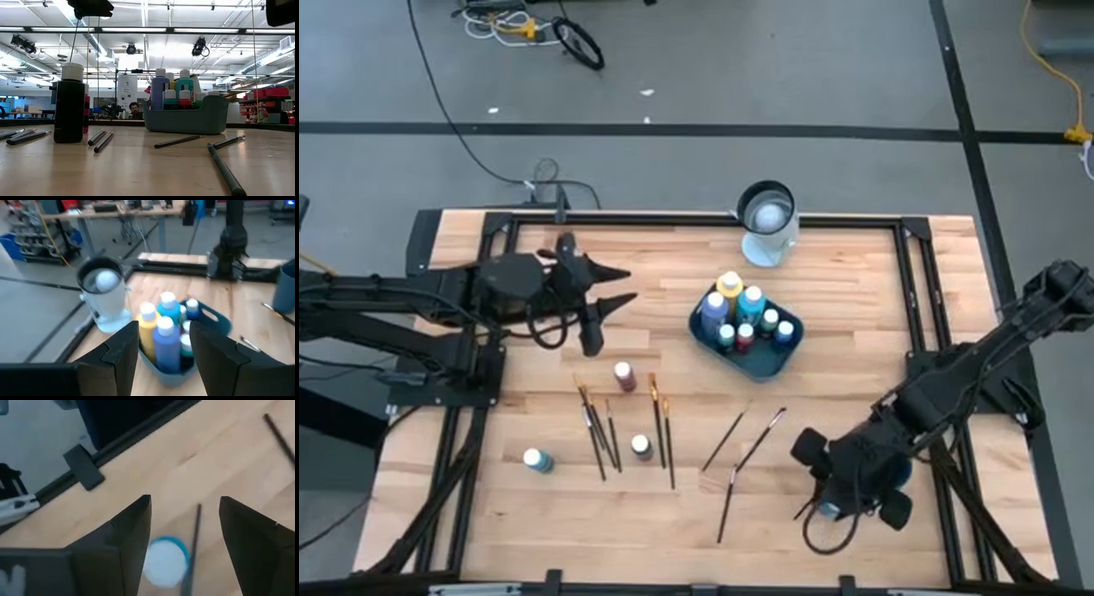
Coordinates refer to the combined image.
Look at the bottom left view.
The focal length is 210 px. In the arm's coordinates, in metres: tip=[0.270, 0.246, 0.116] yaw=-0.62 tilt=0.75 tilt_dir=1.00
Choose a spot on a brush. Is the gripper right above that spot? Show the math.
Brush: pixel (195, 539)
Spot straight below the gripper: (184, 542)
Error right in the picture ≈ 0.011 m
Error up in the picture ≈ 0.003 m
Picture right, in the arm's axes = (cos(yaw), sin(yaw)) = (cos(-0.62), sin(-0.62)) = (0.814, -0.581)
Picture up, in the arm's axes = (-sin(yaw), cos(yaw)) = (0.581, 0.814)
Move = error right * picture right + error up * picture up = 0.011 * (0.814, -0.581) + 0.003 * (0.581, 0.814) = (0.011, -0.004) m
New position = tip + move = (0.270, 0.246) + (0.011, -0.004) = (0.281, 0.242) m
Distance to move = sqrt(0.011^2 + (-0.004)^2) = 0.012 m
Lined up (within 0.02 m)? 0.012 < 0.02, so yes
